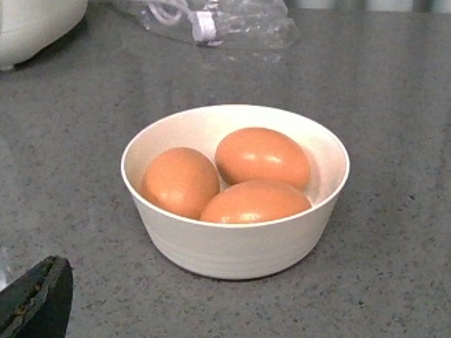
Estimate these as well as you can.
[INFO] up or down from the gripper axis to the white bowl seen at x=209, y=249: down
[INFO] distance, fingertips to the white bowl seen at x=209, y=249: 6 inches
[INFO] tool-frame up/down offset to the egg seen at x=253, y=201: down 3 inches
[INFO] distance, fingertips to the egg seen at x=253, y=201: 6 inches
